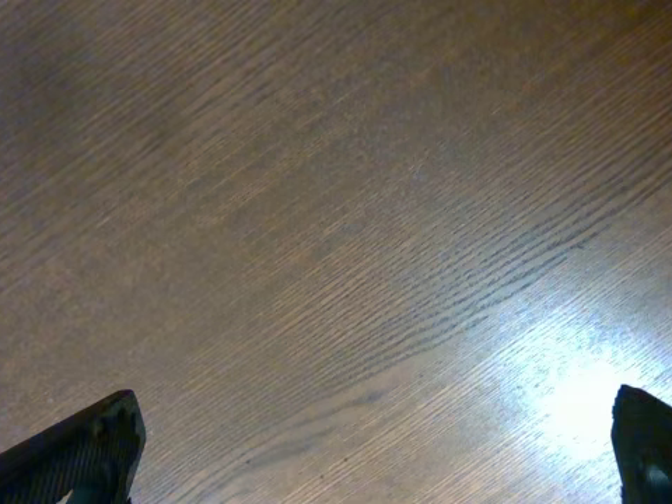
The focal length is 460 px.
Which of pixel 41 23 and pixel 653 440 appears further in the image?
pixel 41 23

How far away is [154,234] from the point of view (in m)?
0.25

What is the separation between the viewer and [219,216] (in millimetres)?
247

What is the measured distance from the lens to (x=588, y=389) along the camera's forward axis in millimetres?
269

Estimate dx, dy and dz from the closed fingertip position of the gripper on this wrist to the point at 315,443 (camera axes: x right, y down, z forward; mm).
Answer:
(-17, 77, 171)

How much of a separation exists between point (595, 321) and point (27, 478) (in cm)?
28.0

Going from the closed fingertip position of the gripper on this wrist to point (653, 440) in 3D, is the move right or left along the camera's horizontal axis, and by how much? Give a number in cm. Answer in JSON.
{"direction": "right", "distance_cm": 5.2}

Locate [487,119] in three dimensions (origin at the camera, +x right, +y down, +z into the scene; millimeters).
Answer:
(84, -73, 246)

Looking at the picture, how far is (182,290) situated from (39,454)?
186 millimetres

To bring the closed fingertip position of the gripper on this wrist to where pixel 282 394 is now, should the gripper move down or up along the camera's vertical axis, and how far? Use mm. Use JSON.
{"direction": "down", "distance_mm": 46}

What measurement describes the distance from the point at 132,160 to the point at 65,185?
37 millimetres

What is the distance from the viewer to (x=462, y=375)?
0.26m

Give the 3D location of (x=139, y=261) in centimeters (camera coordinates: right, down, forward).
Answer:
(-10.5, 0.5, 24.8)

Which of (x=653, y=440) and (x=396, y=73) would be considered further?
(x=396, y=73)

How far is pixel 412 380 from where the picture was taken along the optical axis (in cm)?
26.3

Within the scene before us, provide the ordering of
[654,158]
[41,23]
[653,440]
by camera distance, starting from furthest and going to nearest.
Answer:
1. [654,158]
2. [41,23]
3. [653,440]

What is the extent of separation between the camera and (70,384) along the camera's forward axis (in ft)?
0.83

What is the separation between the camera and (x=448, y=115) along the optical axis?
0.24 m

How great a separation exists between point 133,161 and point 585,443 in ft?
1.02

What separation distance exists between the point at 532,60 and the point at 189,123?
0.618 ft

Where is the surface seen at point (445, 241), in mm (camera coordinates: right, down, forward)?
(62, -6, 253)

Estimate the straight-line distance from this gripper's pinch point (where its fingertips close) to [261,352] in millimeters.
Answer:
170

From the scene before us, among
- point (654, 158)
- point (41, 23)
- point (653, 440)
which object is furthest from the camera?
point (654, 158)

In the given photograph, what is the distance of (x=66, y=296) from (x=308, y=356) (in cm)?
13.3

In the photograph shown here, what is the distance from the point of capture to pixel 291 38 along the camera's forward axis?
237 millimetres

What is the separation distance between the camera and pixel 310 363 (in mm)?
259
